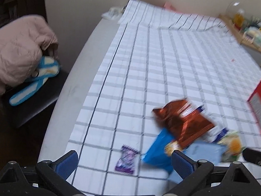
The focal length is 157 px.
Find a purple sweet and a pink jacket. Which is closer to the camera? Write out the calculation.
Purple sweet: at (126, 159), depth ≈ 23.4 cm
Pink jacket: at (14, 57), depth ≈ 59.0 cm
Comparison: 23.4 < 59.0
Answer: purple sweet
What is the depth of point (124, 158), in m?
0.235
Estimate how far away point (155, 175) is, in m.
0.226
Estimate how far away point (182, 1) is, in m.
0.796
